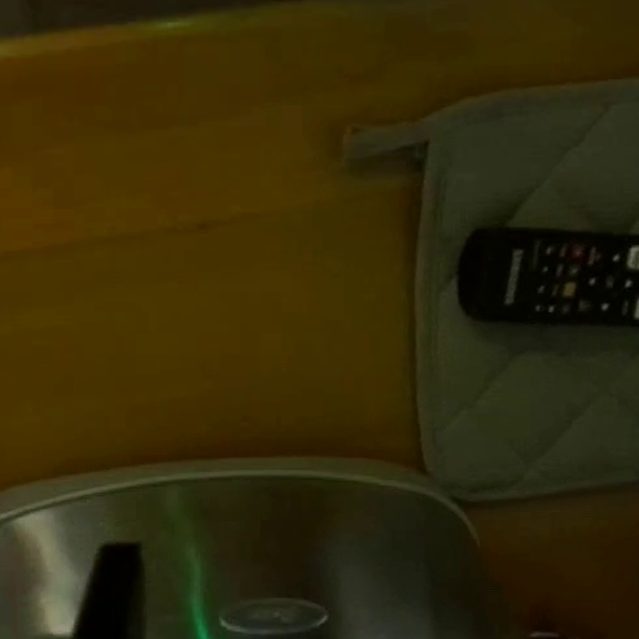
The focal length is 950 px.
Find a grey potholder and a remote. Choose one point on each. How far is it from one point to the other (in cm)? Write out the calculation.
Grey potholder: at (555, 429), depth: about 50.6 cm
Remote: at (631, 280), depth: about 45.5 cm
Offset in the image plane: about 7.3 cm
Depth offset = 50.6 - 45.5 = 5.1 cm
Distance = sqrt(offset in the image plane^2 + depth offset^2) = sqrt(7.3^2 + 5.1^2) = 8.9 cm
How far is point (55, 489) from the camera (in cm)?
43.6
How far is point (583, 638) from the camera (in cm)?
57.1
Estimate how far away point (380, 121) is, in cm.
42.8
